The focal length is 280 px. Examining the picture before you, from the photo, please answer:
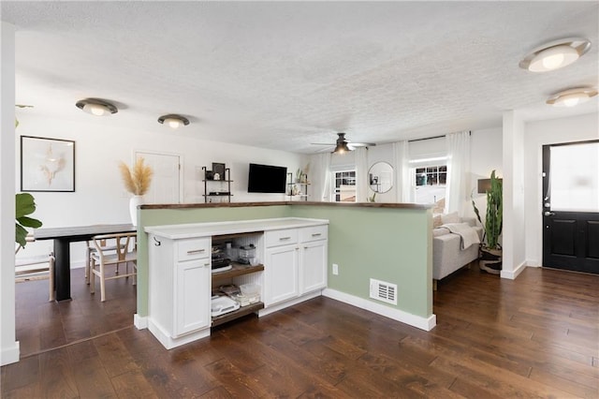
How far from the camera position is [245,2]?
167cm

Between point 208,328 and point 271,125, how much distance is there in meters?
3.45

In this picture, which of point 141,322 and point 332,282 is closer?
point 141,322

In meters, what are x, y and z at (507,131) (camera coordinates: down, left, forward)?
(-0.99, -3.03, 4.05)

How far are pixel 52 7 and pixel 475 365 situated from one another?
3625 mm

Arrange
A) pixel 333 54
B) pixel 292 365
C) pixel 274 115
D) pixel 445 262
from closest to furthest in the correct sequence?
pixel 292 365 < pixel 333 54 < pixel 445 262 < pixel 274 115

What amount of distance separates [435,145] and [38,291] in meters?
6.86

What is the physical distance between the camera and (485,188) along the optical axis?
15.6 ft

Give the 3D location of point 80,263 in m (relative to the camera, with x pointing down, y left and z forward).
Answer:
(1.08, 3.69, 4.68)

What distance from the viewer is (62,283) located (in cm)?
312

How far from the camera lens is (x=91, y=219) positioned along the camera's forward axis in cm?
479

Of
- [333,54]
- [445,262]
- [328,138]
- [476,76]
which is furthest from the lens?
[328,138]

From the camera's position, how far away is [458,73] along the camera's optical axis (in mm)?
2686

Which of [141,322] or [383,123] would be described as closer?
[141,322]

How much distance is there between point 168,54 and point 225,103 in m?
1.30

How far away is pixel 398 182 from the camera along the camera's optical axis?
6.28m

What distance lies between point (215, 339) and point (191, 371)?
16.9 inches

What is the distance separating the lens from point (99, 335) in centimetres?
236

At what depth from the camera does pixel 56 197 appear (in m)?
4.48

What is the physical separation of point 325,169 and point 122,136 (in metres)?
4.87

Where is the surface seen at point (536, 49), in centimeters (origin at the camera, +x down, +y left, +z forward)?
(-117, -185, 217)

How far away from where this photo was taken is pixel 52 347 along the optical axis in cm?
216

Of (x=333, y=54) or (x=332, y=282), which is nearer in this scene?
(x=333, y=54)
